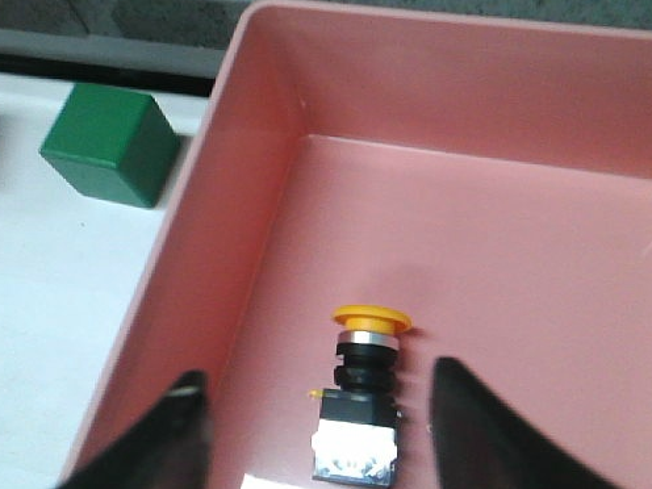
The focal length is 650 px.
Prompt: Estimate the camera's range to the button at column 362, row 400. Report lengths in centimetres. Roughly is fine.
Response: 29 centimetres.

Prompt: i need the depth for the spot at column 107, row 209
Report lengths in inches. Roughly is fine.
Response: The spot at column 107, row 209 sits about 15 inches away.

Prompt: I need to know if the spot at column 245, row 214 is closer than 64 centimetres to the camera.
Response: yes

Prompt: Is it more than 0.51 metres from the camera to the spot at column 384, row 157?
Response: no

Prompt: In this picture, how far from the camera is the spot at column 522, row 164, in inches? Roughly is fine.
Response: Maybe 14 inches.

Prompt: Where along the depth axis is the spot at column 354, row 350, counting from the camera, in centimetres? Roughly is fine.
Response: I'd say 29 centimetres.

